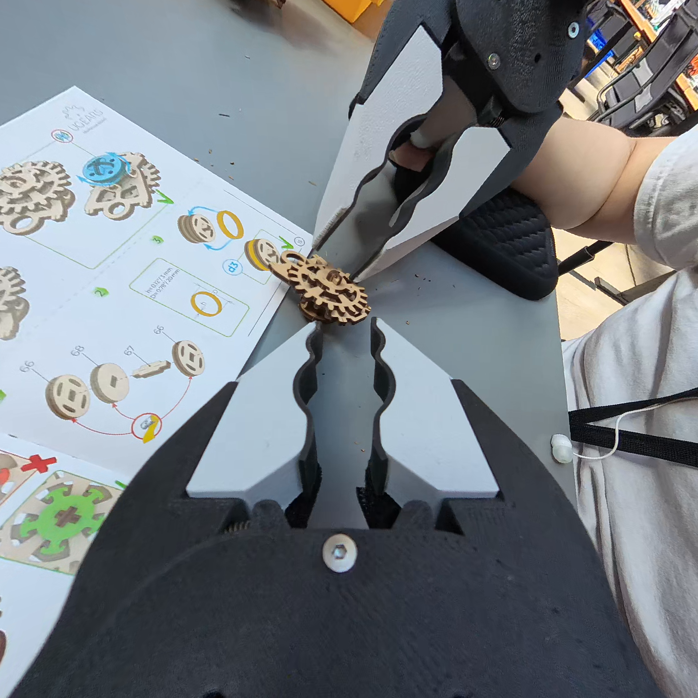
Comparing the point at (296, 475) with the point at (672, 642), the object at greater depth is the point at (672, 642).
The point at (389, 197) sits 23.6 cm from the camera.
Along the camera's viewing axis, the point at (87, 28) is 16.8 cm out.
The distance from the camera to the point at (8, 689) comes out to 7.4 cm.
Of the pair the point at (694, 332) and the point at (395, 507), the one farther out is the point at (694, 332).
The Euclidean distance from the point at (694, 332) to the point at (296, 475) measures 30.2 cm.
